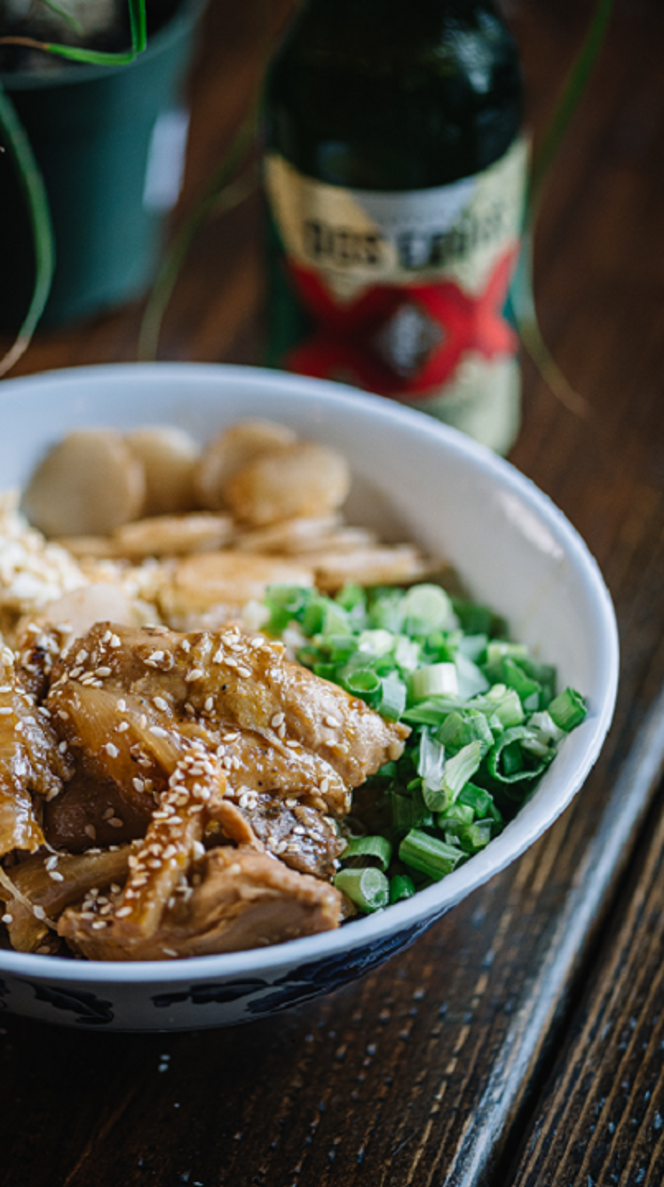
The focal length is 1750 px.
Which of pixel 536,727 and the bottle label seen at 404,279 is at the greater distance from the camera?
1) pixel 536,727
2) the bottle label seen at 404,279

2) the bottle label seen at 404,279

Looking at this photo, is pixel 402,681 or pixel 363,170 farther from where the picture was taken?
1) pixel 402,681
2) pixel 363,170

2) pixel 363,170

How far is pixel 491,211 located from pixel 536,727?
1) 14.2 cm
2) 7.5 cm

1) 14.2 cm

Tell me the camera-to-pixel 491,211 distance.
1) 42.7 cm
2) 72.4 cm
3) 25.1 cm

1) 42.7 cm

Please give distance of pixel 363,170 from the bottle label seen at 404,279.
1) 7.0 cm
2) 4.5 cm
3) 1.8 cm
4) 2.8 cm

4) 2.8 cm

